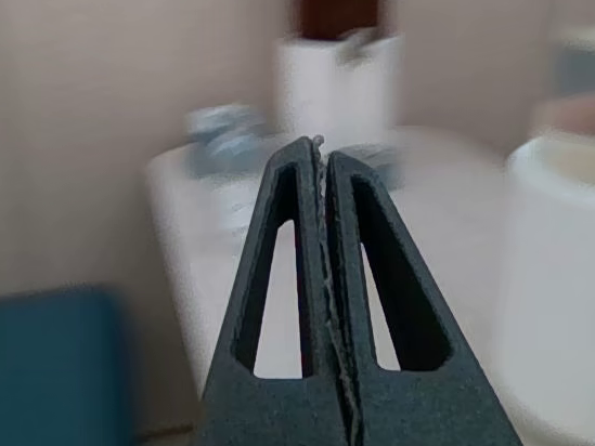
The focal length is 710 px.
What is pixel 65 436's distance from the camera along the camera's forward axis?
104.9cm

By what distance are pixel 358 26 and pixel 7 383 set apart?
0.859 m

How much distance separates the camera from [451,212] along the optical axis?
3.632 feet

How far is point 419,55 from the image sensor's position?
1.599 m

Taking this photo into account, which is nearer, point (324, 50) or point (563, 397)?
point (563, 397)

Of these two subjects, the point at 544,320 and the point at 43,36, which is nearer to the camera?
the point at 544,320

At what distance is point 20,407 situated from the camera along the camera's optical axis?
43.75 inches

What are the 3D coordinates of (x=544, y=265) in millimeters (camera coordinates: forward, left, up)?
(594, -200, -35)

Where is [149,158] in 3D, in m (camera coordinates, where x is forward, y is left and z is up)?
(1.484, 0.322, 0.137)

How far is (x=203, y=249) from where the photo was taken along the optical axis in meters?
1.005

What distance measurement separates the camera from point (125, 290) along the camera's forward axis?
1.577 meters

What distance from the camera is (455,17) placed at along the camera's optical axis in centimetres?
158.7

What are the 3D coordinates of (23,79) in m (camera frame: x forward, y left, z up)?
(1.332, 0.539, 0.280)

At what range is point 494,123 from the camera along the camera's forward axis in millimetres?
1734

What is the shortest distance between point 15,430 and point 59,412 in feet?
0.226

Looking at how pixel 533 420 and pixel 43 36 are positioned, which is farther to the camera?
pixel 43 36

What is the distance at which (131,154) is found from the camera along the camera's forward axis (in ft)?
4.813

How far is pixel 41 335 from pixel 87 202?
306mm

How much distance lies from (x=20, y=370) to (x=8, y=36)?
62.4 centimetres

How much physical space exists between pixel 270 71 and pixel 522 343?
1.003 meters

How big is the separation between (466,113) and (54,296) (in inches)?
40.37
